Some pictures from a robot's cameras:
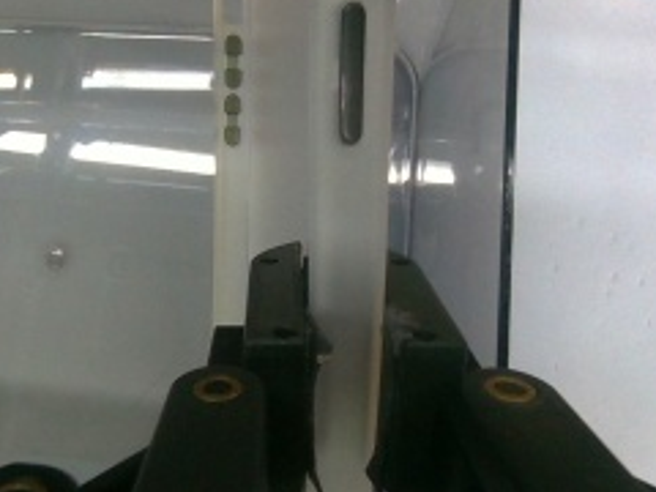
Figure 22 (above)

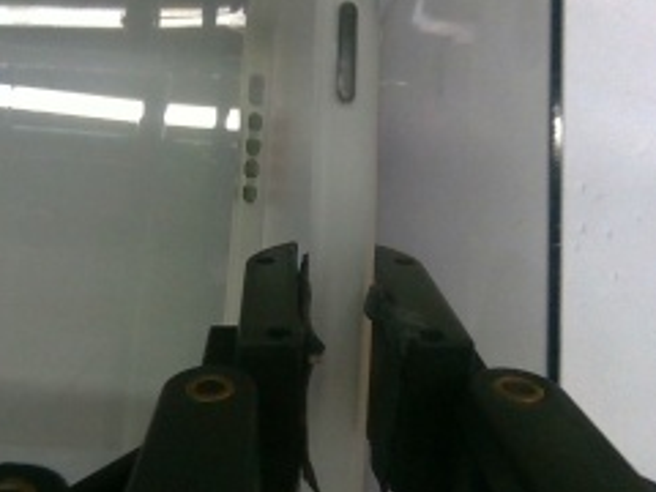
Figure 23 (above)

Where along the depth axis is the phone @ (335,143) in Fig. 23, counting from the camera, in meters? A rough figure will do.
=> Looks like 0.08 m.
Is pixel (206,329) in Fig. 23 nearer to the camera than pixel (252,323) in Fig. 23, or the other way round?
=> Pixel (252,323) in Fig. 23 is closer.
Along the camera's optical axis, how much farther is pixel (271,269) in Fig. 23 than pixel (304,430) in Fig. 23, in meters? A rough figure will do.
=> Approximately 0.02 m.
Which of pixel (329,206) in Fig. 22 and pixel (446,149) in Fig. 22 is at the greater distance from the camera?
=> That would be pixel (446,149) in Fig. 22.
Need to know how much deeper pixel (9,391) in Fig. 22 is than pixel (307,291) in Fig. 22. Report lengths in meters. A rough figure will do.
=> Around 0.10 m, I think.
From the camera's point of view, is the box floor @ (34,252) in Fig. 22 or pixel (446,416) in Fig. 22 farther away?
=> The box floor @ (34,252) in Fig. 22 is farther.
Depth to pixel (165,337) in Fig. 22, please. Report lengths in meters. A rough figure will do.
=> It's 0.18 m away.
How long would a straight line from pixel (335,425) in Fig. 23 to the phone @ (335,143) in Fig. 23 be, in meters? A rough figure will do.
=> Best guess: 0.04 m.
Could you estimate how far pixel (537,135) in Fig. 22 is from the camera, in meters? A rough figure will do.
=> Depth: 0.20 m.
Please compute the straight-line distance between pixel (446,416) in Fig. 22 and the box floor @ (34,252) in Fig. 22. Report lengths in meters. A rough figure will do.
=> That's roughly 0.16 m.
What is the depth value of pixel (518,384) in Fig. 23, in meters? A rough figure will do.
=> Around 0.07 m.
